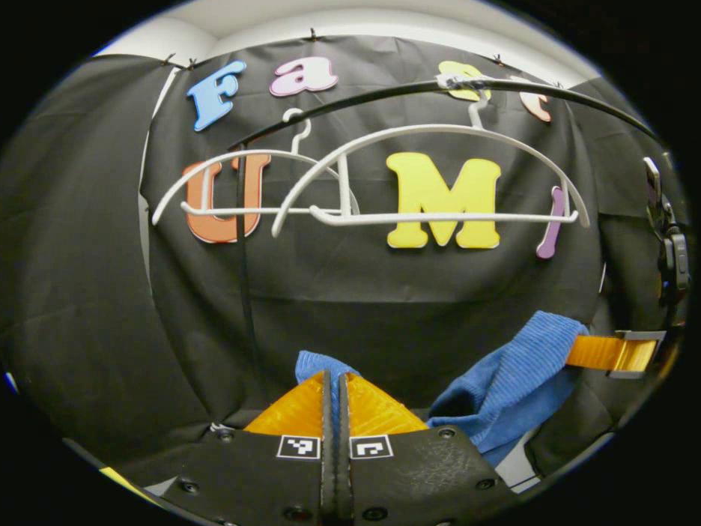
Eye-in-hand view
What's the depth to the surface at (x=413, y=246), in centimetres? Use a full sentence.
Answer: The distance from the camera to the surface at (x=413, y=246) is 59.7 centimetres.
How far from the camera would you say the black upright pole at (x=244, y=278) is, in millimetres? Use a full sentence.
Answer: Looking through the camera, the black upright pole at (x=244, y=278) is about 476 millimetres away.
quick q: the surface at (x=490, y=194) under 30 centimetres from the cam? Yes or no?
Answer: no
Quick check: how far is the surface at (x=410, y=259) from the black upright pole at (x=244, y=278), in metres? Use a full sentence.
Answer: The 3D distance between the surface at (x=410, y=259) and the black upright pole at (x=244, y=278) comes to 0.404 metres.
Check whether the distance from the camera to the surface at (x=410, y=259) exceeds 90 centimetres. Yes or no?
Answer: no
